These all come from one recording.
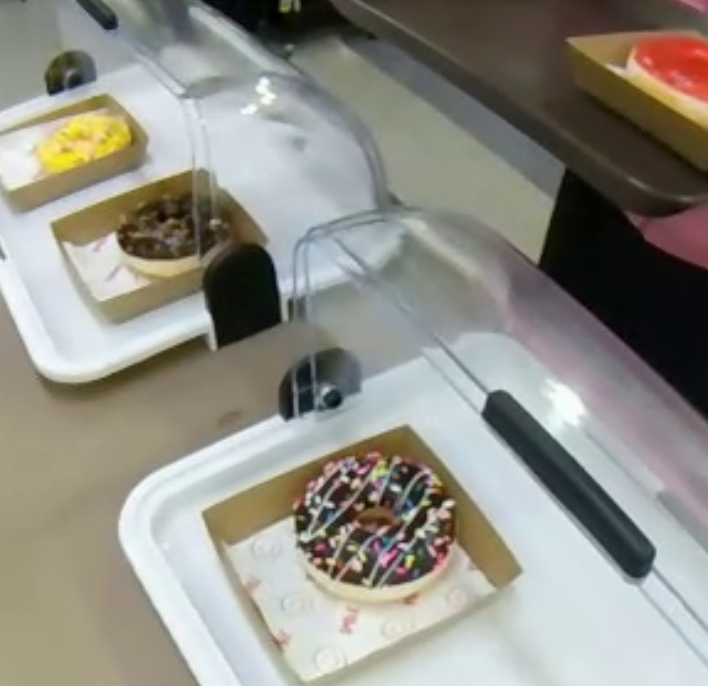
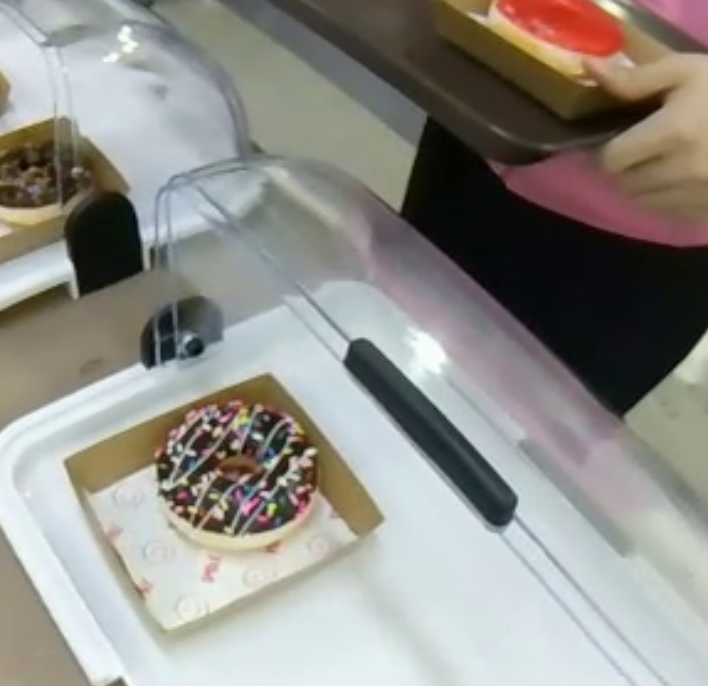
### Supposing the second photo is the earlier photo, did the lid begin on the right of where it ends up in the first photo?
no

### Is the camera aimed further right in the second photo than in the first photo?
yes

